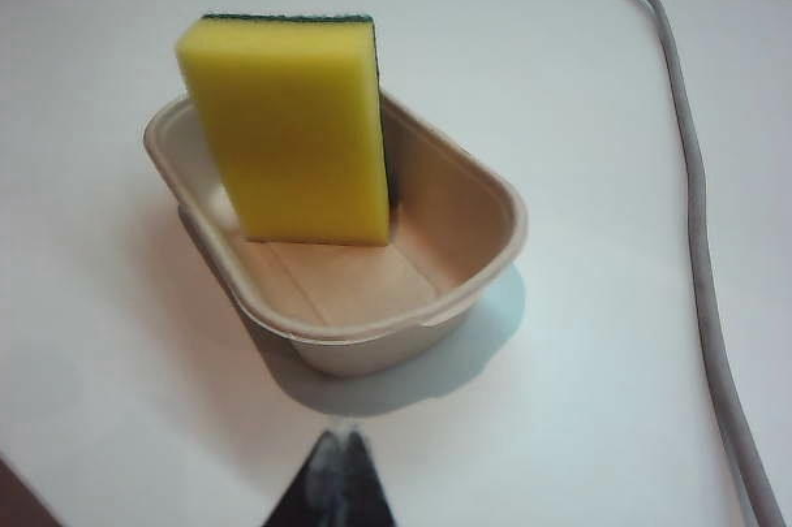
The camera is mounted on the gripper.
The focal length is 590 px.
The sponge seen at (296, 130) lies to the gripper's left.
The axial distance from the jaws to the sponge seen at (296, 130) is fifteen centimetres.
